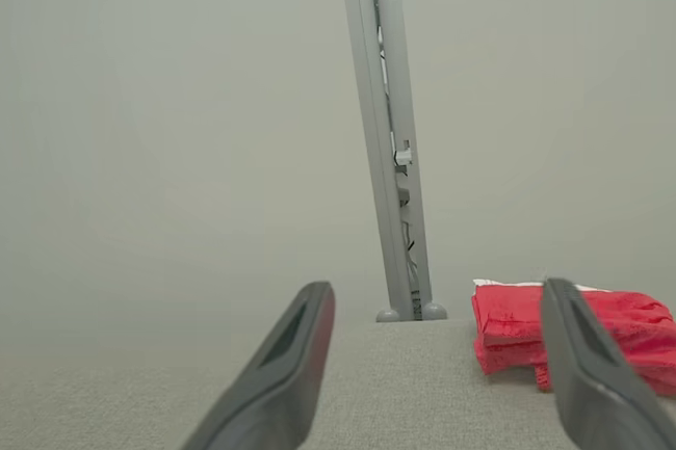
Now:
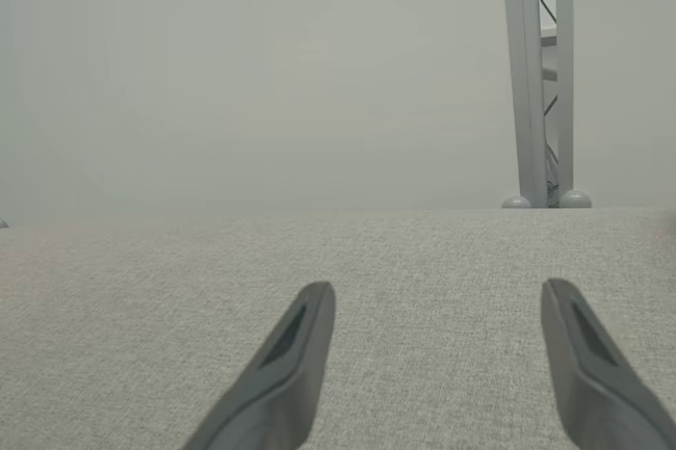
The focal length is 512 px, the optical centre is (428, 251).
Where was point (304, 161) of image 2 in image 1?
[205, 285]
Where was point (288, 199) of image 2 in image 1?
[189, 318]
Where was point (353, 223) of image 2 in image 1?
[248, 340]
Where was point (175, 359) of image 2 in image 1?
[116, 442]
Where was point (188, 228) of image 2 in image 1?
[109, 348]
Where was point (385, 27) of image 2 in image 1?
[278, 181]
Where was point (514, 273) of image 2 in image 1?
[360, 369]
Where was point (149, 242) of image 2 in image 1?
[76, 361]
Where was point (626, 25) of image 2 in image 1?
[459, 184]
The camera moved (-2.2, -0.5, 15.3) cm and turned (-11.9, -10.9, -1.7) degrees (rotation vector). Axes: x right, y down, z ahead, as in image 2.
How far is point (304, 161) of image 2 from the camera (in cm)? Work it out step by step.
In image 1: (205, 285)
Lens distortion: small
Without the rotation = (205, 285) rotated by (11.9, 10.9, 1.7) degrees = (313, 174)
Disparity in y = 174 - 161 = 13 px
Pixels from centre = 174 - 251 = -77 px
Depth = (focal length * move down - pixels from centre * move ahead) / disparity = (512 * (-0.5) - (-77) * 15.3) / 13 = (-256 - (-1178.1)) / 13 = 922.1 / 13 = 70.9 cm
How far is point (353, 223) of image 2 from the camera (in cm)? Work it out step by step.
In image 1: (248, 340)
Lens distortion: small
Without the rotation = (248, 340) rotated by (11.9, 10.9, 1.7) degrees = (353, 227)
Disparity in y = 227 - 223 = 4 px, too small to triangulate
Estimated depth ~ 37.8 cm
